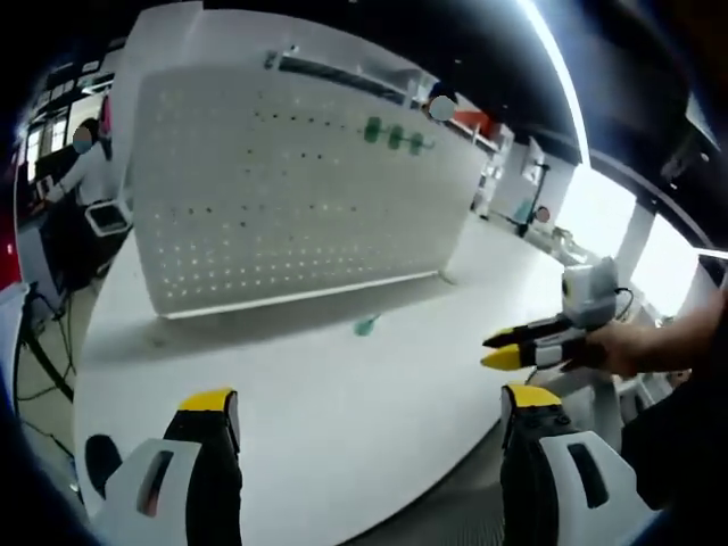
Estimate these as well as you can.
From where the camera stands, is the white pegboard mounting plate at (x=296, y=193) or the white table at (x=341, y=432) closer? I'd say the white table.
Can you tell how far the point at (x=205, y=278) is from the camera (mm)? Close to 312 mm.
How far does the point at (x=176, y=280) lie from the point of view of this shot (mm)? I'd estimate 282 mm.
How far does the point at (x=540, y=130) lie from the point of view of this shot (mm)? 3108 mm, roughly.
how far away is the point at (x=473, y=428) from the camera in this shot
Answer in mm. Depth: 281 mm.
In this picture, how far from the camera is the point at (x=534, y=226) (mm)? The camera is 3134 mm from the point at (x=534, y=226).
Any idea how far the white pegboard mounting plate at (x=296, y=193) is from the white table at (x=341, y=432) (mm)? Roughly 328 mm in a straight line.
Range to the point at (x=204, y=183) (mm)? 241 mm.
